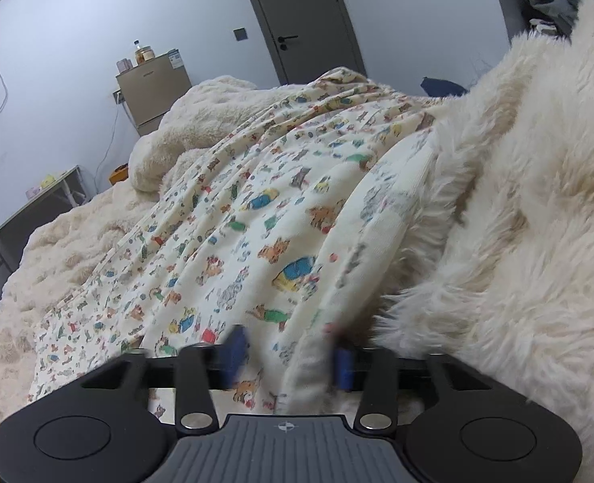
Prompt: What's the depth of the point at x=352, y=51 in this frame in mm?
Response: 2055

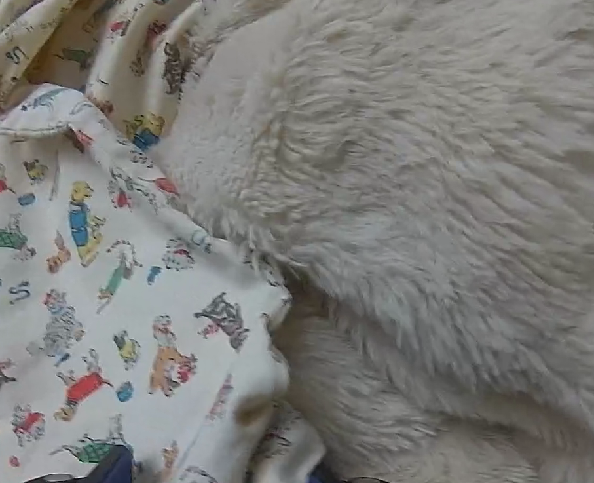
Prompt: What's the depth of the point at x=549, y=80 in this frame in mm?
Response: 93

